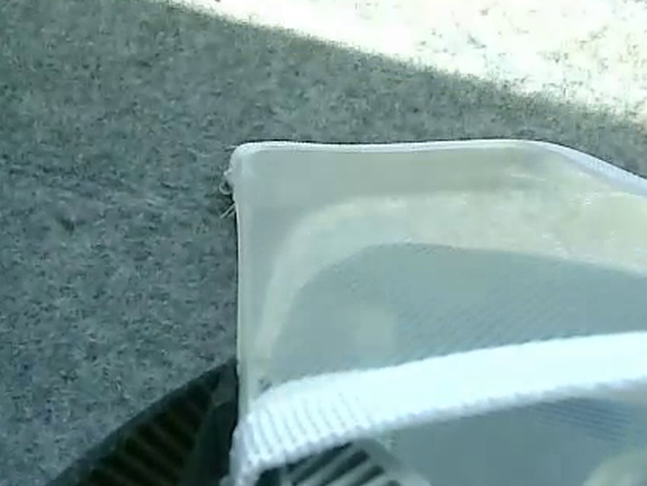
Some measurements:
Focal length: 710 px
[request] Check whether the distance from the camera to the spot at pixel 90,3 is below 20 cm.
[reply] Nope.
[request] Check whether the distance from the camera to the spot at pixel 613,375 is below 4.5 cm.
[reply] Nope.
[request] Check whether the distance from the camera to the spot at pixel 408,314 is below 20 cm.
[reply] Nope.
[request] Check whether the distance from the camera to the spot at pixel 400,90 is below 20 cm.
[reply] Nope.
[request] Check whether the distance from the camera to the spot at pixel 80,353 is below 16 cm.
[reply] Nope.
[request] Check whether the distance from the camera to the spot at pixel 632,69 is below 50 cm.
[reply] Yep.
